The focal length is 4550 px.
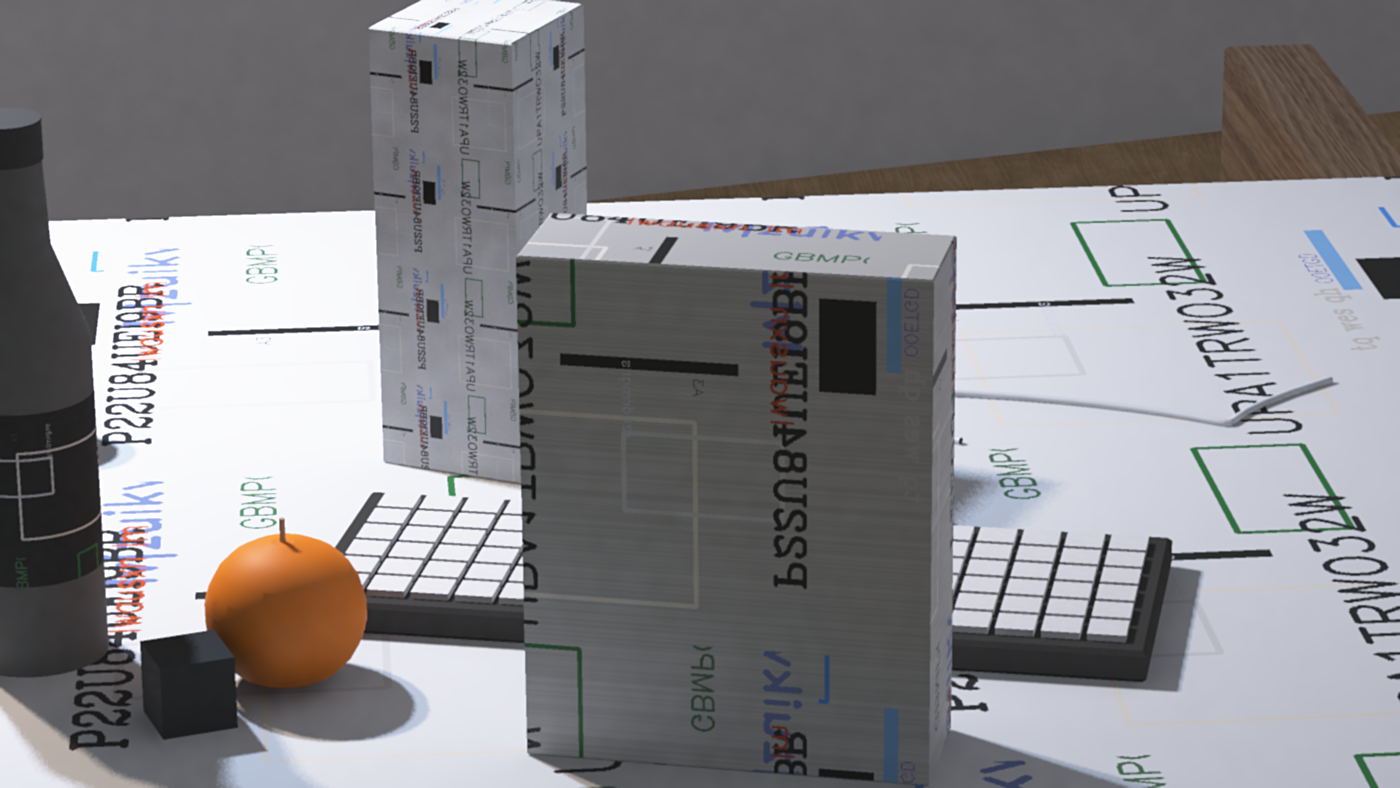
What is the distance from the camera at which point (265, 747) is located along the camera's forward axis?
1808mm

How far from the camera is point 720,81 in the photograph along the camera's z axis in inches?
216.44

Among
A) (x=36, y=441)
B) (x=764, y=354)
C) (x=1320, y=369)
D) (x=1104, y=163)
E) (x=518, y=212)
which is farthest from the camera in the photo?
(x=1104, y=163)

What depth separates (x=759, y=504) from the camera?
1.742m

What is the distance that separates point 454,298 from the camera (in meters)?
2.062

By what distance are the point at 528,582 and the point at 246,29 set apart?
3.570m

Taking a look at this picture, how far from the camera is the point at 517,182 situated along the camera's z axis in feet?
6.665

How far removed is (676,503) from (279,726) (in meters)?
0.200

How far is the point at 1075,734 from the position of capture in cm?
181.4

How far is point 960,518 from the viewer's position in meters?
2.035

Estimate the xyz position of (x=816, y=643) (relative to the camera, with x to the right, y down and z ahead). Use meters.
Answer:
(0.045, 0.096, 1.757)

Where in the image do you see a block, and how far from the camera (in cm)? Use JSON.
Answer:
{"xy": [188, 684], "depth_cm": 181.2}

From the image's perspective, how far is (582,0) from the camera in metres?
5.405

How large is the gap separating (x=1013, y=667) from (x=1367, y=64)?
13.185 feet

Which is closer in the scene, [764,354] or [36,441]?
[764,354]

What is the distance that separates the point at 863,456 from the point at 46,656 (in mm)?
372

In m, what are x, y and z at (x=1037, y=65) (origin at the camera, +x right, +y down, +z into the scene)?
(0.418, -0.407, 5.631)

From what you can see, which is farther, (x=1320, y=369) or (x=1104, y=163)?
(x=1104, y=163)
